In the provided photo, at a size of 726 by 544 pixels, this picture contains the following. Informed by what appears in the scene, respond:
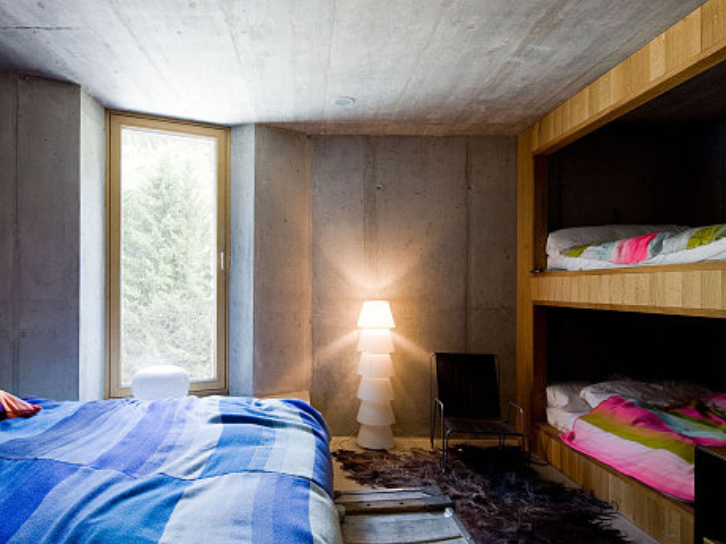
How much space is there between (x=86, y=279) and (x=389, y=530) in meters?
2.54

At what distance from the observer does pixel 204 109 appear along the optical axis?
3727 millimetres

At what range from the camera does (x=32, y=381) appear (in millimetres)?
3071

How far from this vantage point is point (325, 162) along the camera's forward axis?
4314 mm

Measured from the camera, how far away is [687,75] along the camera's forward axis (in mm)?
2511

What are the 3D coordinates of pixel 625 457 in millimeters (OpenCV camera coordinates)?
(1470, 1044, 2760)

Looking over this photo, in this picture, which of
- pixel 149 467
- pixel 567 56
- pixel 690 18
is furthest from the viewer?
pixel 567 56

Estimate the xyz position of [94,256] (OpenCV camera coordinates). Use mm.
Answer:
(-1913, -105, 3470)

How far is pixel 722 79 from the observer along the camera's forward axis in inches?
128

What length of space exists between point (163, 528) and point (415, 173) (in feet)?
12.0

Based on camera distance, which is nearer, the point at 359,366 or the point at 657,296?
the point at 657,296

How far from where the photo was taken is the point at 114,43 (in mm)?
2728

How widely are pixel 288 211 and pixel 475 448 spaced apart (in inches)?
97.5

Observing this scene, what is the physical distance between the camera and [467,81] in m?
3.25

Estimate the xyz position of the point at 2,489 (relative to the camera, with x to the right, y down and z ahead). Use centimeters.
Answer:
(-101, 61, 134)

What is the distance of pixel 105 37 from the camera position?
8.73 feet

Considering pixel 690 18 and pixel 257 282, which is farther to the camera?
pixel 257 282

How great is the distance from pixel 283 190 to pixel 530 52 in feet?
7.01

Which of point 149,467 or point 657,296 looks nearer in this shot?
point 149,467

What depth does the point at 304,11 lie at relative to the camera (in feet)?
7.95

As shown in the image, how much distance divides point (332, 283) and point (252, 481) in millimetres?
2861

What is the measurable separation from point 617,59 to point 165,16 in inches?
98.1

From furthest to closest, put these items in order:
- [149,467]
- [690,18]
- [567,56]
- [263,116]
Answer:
[263,116] → [567,56] → [690,18] → [149,467]
